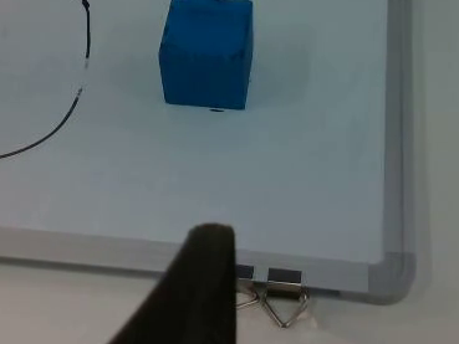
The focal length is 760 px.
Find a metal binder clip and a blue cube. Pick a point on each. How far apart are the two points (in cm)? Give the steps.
Metal binder clip: pixel (281, 301), depth ≈ 39.4 cm
Blue cube: pixel (207, 52), depth ≈ 42.6 cm
Difference across the image ≈ 13.7 cm
Depth difference = 42.6 − 39.4 = 3.2 cm
Distance = √(difference across the image² + depth difference²) = √(13.7² + 3.2²) = 14.1 cm
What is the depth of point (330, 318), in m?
0.388
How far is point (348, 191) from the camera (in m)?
0.428
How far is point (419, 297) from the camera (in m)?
0.394
